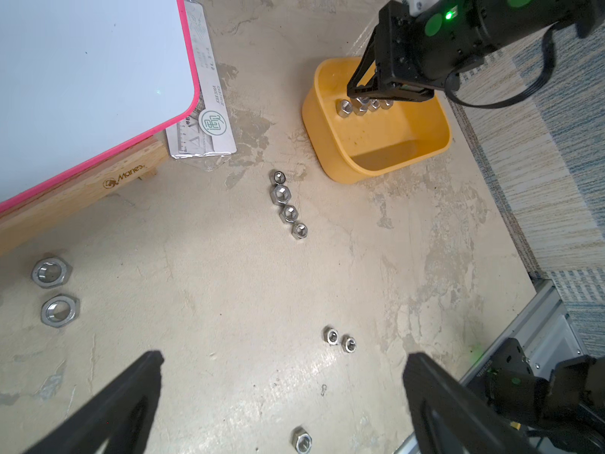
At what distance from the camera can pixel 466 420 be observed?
0.070 meters

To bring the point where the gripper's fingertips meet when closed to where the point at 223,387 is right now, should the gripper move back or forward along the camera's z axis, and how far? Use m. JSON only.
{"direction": "forward", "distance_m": 0.161}

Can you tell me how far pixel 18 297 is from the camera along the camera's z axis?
203mm

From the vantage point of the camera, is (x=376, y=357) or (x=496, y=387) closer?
(x=376, y=357)

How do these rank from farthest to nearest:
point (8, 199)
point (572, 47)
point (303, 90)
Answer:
1. point (572, 47)
2. point (303, 90)
3. point (8, 199)

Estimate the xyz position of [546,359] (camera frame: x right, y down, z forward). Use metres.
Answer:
(0.450, 0.228, 0.499)

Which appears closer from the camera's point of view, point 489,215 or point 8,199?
point 8,199

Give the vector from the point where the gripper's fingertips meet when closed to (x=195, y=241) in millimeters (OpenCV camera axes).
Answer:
(-113, -34, 177)

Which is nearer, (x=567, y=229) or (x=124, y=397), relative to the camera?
(x=124, y=397)

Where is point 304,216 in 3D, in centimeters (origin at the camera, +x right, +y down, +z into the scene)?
(0.2, -1.3, 34.2)

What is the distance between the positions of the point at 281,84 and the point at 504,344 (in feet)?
1.772

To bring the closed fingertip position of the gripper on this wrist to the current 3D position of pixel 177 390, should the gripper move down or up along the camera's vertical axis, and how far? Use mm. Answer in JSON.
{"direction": "down", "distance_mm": 97}

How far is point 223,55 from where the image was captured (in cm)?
33.8

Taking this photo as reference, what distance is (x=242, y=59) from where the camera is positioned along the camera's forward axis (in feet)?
1.151

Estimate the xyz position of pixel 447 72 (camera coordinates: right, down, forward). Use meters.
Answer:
(0.132, -0.132, 0.235)

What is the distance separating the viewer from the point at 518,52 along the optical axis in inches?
19.80

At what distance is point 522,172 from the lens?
55.3 centimetres

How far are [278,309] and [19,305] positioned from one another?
9.16 inches

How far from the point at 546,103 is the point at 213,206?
0.626 metres

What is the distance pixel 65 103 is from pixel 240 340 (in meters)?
0.243

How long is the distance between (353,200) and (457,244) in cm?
22.7

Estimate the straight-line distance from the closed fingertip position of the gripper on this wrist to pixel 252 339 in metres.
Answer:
0.201

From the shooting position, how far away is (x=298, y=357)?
29.8 cm

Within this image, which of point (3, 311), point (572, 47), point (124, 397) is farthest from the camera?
point (572, 47)

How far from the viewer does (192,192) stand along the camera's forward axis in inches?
11.16

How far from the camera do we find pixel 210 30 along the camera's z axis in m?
0.337

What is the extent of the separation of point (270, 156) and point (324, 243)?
5.21 inches
